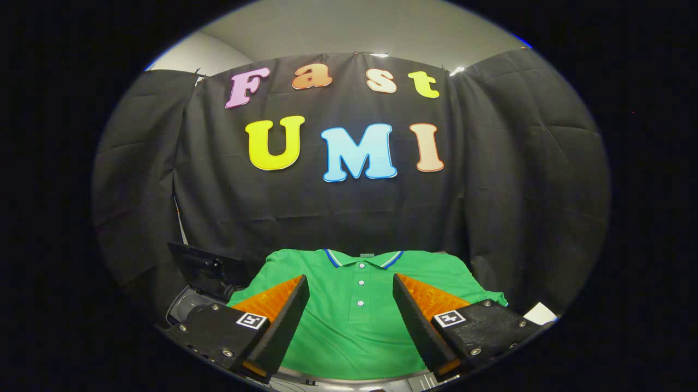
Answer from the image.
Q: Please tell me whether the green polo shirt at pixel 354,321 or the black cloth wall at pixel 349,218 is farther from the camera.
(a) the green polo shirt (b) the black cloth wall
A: (b) the black cloth wall
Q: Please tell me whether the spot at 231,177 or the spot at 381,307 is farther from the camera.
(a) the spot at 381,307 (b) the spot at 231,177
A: (b) the spot at 231,177
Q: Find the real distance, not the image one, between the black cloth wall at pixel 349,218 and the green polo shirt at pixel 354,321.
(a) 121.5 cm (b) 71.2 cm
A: (b) 71.2 cm
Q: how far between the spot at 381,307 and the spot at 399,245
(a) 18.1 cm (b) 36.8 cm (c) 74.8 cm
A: (c) 74.8 cm
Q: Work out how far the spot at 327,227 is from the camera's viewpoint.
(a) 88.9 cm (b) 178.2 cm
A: (a) 88.9 cm
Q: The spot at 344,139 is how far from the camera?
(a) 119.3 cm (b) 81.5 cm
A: (b) 81.5 cm
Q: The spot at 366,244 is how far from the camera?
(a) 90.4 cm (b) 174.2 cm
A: (a) 90.4 cm
